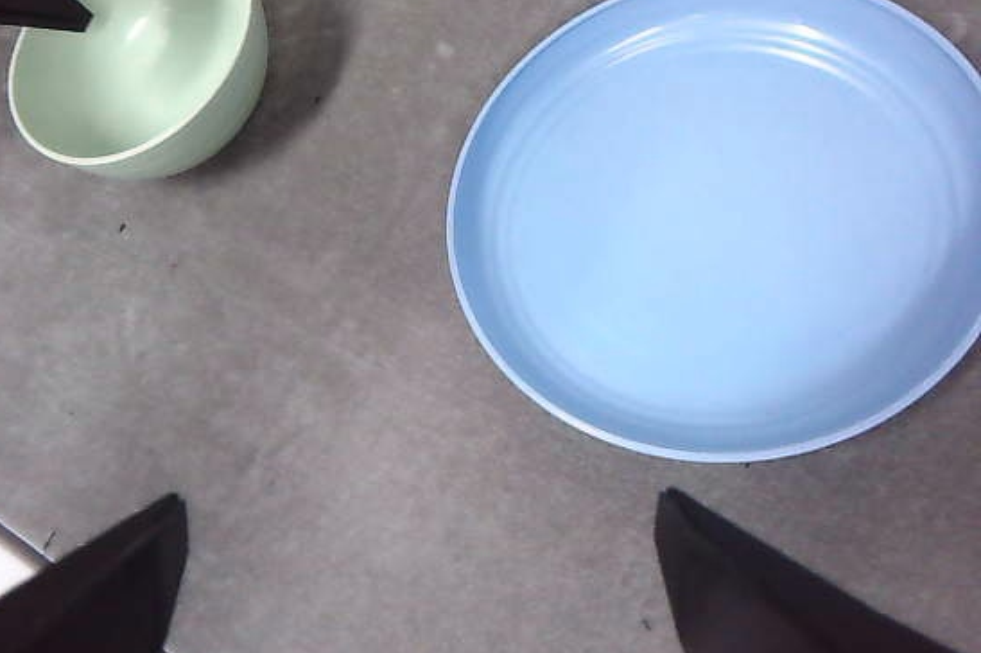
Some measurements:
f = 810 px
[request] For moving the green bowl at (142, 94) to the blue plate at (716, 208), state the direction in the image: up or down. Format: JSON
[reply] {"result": "down"}
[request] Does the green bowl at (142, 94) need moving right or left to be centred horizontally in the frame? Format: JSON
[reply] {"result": "right"}
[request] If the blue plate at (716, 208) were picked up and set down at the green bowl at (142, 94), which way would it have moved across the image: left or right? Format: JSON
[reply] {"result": "left"}
